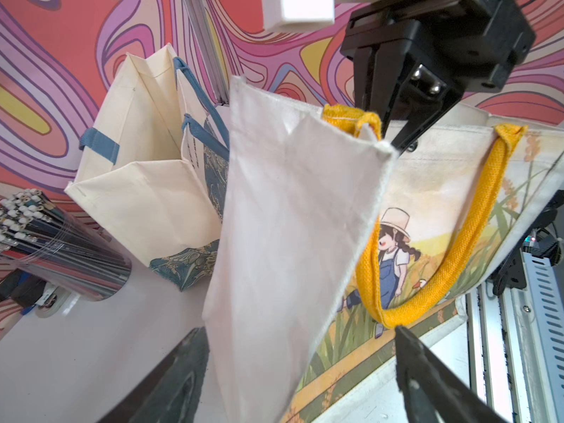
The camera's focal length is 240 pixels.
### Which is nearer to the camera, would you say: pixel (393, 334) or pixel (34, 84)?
Pixel (393, 334).

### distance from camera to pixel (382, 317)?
20.3 centimetres.

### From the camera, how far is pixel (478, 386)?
30.3 centimetres.

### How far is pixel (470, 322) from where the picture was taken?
34.7 centimetres.

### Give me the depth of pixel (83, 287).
40.5 centimetres.

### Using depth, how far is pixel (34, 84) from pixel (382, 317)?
61.7 centimetres.

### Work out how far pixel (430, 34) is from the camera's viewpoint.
13.2 centimetres.

